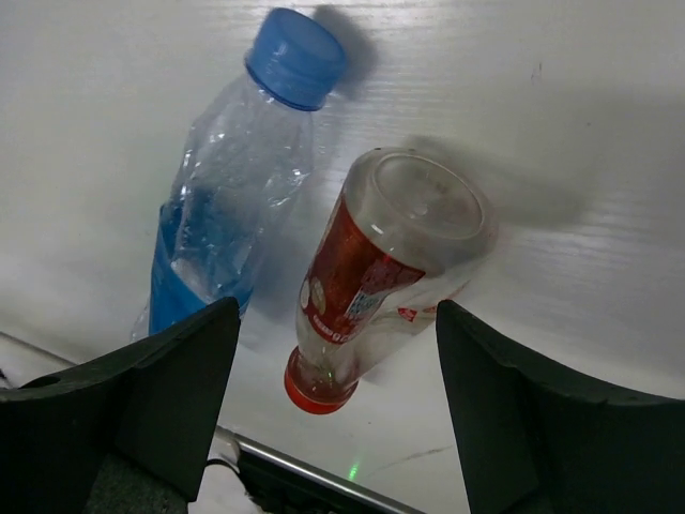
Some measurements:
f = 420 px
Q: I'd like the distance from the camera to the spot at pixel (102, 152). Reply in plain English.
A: 25.2 cm.
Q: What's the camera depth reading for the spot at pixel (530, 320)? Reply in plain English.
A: Roughly 18.4 cm.
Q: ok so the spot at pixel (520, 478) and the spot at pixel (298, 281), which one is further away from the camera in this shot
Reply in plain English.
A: The spot at pixel (298, 281) is farther.
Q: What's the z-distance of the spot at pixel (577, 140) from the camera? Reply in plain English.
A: It's roughly 14.2 cm from the lens.
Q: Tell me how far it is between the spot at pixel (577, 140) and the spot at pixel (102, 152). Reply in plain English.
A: Just about 25.4 cm.
